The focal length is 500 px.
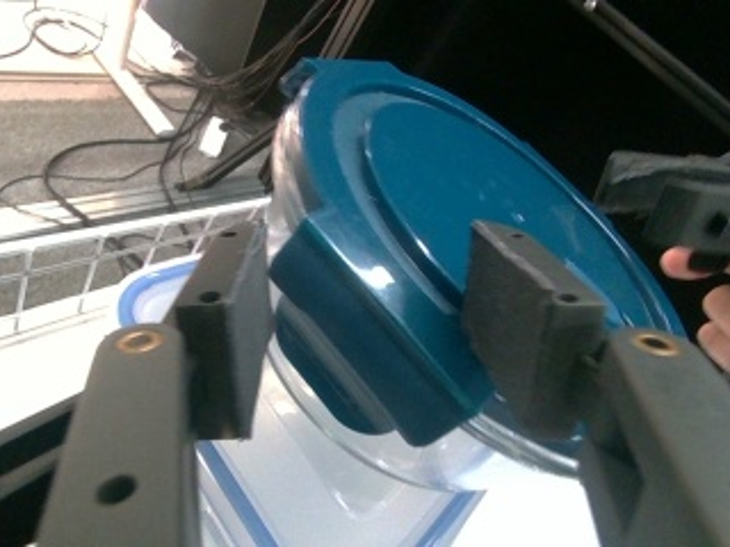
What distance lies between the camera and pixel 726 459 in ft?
0.180

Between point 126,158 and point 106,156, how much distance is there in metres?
0.060

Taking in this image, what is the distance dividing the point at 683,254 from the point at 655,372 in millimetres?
215

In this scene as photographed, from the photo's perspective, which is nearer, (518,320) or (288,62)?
(518,320)

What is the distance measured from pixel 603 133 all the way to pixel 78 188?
1.351 metres

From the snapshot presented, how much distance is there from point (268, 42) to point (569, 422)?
6.397ft

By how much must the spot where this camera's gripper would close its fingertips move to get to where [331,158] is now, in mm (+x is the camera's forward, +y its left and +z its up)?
(26, 12, 34)

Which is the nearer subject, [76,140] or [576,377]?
[576,377]

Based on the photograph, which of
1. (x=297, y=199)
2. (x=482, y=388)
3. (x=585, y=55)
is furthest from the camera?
(x=585, y=55)

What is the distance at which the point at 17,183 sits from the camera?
1.225 m

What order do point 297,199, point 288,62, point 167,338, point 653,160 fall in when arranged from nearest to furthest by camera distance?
1. point 167,338
2. point 297,199
3. point 653,160
4. point 288,62

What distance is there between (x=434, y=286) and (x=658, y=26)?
121.3cm

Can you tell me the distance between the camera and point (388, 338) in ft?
0.348

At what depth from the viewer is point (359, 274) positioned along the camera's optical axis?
4.24 inches

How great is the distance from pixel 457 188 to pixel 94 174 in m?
1.480

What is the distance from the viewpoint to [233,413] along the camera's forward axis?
8.2 cm

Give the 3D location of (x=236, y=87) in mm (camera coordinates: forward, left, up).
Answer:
(1906, 506, 727)

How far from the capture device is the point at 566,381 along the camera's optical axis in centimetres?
8.4

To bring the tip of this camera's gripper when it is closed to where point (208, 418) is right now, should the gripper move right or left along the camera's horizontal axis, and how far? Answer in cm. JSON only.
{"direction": "left", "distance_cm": 3.0}

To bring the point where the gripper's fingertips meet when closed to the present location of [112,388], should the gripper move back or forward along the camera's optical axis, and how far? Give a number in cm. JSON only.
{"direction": "back", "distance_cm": 5.0}

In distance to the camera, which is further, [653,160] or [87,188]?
[87,188]

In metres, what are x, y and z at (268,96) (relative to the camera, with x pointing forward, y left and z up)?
(1.874, 0.373, 0.676)

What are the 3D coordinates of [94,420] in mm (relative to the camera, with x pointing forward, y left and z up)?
(57, 32, -18)

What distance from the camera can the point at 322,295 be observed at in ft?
0.370

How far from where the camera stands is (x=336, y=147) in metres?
0.147

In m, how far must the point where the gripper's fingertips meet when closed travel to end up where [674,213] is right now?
0.131

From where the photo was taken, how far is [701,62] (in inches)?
41.37
